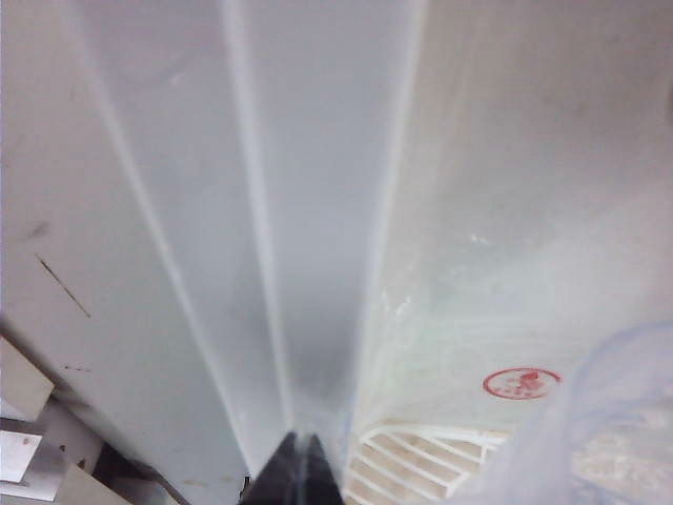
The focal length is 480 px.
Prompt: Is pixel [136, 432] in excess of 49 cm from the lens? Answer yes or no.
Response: No.

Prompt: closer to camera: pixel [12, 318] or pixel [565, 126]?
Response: pixel [565, 126]

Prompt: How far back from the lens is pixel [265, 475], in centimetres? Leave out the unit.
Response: 8.2

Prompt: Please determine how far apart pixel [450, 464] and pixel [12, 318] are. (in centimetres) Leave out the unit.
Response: 18.9

